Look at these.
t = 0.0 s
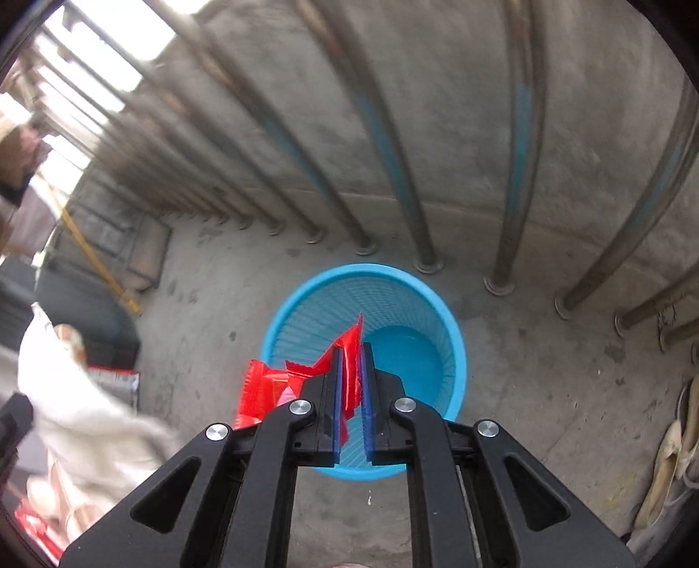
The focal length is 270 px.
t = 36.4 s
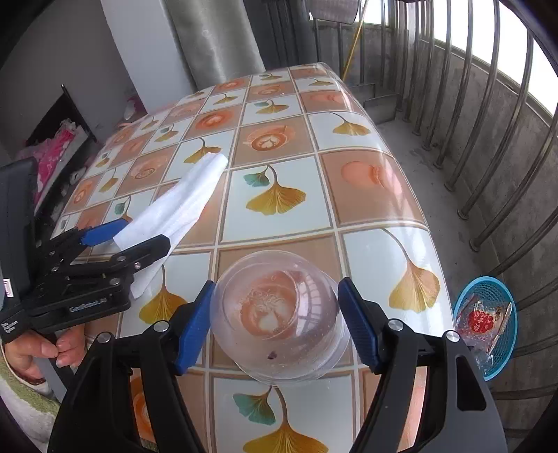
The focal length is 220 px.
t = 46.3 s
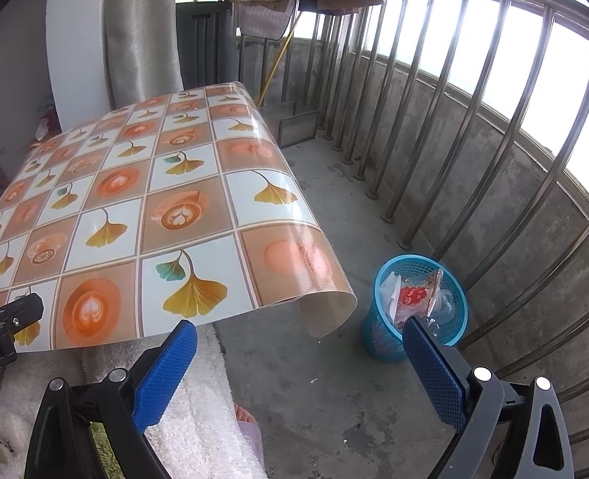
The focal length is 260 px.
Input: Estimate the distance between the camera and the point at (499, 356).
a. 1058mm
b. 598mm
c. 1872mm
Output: b.
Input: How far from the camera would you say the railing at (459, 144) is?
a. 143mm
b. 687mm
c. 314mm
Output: b.
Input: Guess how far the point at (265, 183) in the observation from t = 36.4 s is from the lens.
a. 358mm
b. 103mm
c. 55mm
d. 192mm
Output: d.
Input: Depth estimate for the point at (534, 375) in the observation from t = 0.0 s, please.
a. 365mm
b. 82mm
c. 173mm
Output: a.
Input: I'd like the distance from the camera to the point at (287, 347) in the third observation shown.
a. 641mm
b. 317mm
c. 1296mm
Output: a.
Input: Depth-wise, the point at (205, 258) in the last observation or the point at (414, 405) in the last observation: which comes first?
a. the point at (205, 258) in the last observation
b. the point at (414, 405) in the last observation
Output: a.
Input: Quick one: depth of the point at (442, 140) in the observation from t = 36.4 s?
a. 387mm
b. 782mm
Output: b.
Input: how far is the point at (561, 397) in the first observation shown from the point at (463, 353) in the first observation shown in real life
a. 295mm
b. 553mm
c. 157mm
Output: a.
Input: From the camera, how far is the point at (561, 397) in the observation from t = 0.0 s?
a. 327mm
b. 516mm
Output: a.
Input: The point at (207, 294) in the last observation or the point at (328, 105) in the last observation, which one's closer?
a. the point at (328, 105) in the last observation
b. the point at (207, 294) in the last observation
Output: b.
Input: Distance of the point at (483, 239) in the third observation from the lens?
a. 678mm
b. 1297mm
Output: a.
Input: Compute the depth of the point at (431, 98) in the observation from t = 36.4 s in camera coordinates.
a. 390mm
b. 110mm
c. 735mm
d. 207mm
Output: c.
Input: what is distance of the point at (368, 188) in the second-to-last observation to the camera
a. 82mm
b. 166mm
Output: b.
